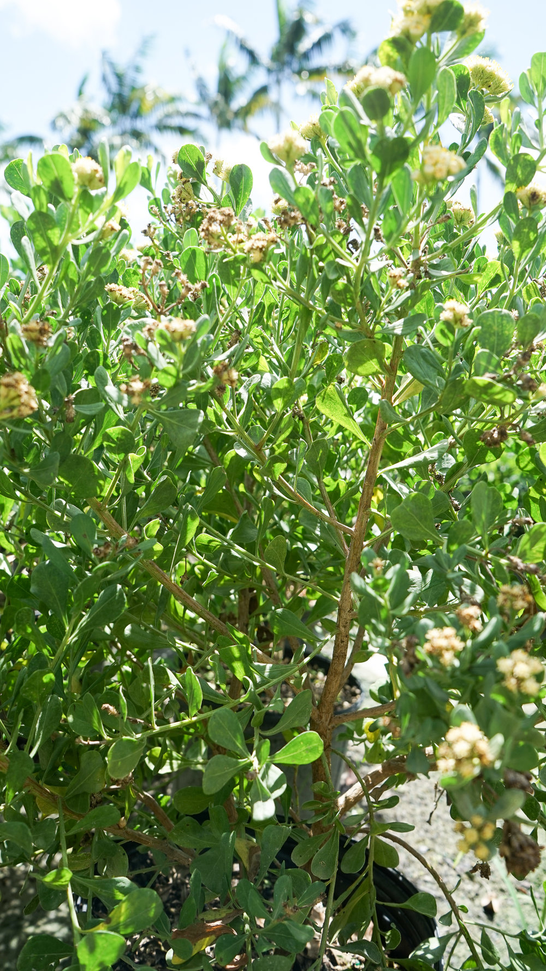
Could you tell me how long the brown branch @ (x=350, y=569) is in the real world? Tell me briefly.
Answer: 44.0 centimetres.
Could you tell me how long the green leaf @ (x=486, y=508) is in the real world? Tell me briefly.
Answer: 4.7 centimetres.
Can you estimate how wide the green leaf @ (x=486, y=508) actually is? Tell me briefly.
Answer: 2.4 centimetres wide.
From this photo, how wide is the cream flower cluster @ (x=463, y=751)? Tell me briefly.
Answer: roughly 3.6 centimetres
Which is farther from the spot the photo was taken from, the green leaf @ (x=486, y=508) or the small twig @ (x=371, y=783)? Tell me briefly.
Answer: The small twig, I'd say.
